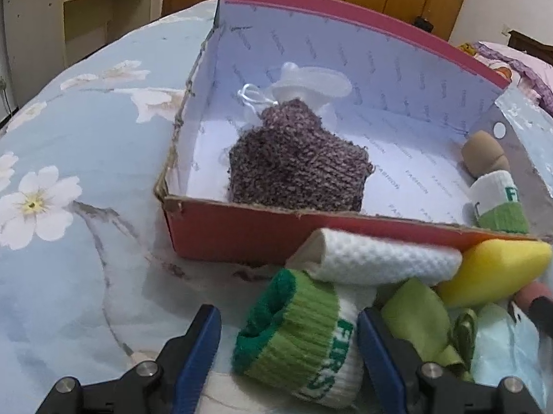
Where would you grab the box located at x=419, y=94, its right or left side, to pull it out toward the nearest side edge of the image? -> right
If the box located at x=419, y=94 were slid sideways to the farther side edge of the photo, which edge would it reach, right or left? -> left
